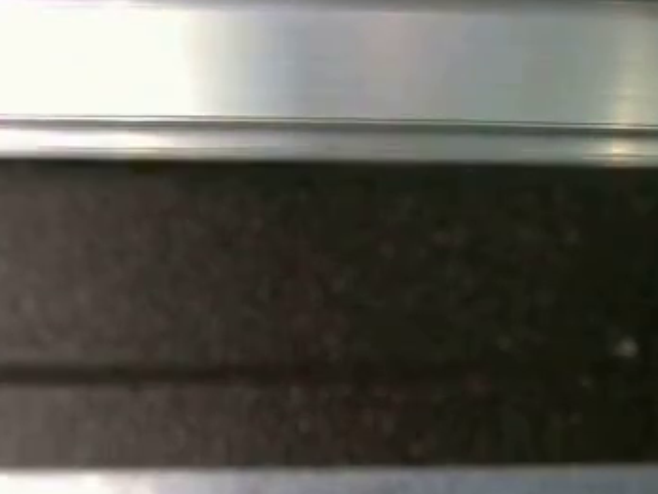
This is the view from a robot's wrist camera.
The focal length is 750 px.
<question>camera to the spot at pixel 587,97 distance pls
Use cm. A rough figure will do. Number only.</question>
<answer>21</answer>
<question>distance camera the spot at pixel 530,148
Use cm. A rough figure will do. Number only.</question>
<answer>21</answer>
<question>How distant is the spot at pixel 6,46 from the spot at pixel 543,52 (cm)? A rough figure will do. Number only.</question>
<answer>15</answer>
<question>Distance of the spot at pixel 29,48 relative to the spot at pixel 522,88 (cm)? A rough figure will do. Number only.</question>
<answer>14</answer>
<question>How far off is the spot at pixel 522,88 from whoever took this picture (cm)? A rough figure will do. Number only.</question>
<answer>21</answer>
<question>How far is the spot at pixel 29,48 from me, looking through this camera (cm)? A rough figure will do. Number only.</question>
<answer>21</answer>
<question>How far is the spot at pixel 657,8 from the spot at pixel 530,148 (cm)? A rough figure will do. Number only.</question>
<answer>5</answer>
